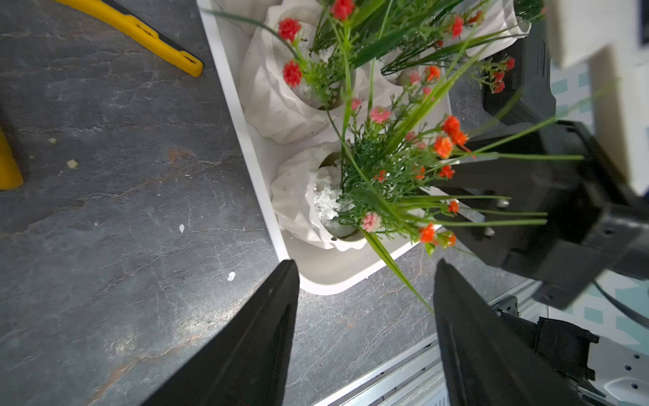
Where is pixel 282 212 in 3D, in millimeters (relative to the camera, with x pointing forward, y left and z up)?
(190, 37, -13)

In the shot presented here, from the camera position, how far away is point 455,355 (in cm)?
7.8

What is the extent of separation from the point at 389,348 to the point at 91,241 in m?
0.356

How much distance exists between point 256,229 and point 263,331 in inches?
6.88

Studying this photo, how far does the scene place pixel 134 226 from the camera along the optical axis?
0.593 ft

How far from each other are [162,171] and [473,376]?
0.763 feet

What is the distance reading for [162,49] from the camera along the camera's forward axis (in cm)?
19.1

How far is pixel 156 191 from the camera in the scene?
0.622ft

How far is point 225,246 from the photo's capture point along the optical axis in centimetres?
21.6

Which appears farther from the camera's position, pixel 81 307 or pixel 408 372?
pixel 408 372

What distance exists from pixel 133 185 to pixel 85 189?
0.027 meters

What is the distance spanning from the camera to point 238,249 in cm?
22.2

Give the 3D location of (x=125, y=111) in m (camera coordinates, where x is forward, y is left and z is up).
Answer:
(0.181, 0.161, 0.063)

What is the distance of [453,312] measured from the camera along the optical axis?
0.252 ft

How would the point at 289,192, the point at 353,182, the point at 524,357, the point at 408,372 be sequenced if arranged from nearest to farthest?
the point at 524,357
the point at 353,182
the point at 289,192
the point at 408,372

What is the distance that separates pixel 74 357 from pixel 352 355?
0.856 ft

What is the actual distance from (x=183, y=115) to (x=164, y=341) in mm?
181

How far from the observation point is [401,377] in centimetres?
33.2

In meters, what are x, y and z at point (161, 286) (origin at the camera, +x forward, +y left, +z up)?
(0.187, 0.136, -0.071)

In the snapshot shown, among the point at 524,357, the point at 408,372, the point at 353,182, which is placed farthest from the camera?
the point at 408,372

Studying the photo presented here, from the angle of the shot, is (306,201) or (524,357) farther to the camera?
(306,201)

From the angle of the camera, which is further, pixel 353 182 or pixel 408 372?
pixel 408 372

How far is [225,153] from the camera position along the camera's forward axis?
0.220 meters
